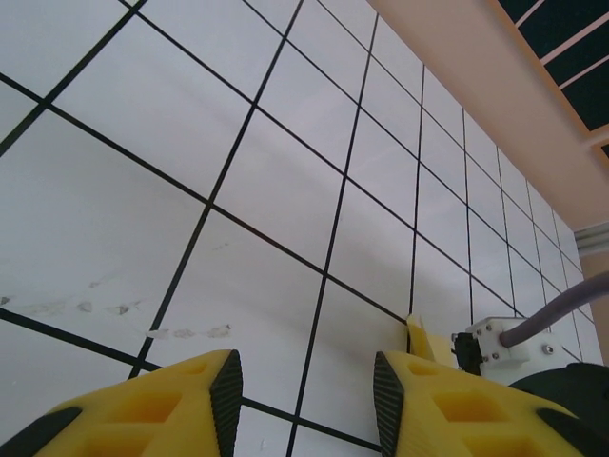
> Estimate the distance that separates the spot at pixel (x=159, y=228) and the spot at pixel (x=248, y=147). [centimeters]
~9.6 cm
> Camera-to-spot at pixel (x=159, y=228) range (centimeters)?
~21.1 cm
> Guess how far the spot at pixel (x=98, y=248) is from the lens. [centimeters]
~18.7 cm
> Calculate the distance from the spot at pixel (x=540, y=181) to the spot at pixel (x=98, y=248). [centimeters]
~74.7 cm
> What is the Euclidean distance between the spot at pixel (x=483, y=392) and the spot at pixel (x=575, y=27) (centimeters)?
~59.6 cm
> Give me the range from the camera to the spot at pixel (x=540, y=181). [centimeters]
~69.0 cm
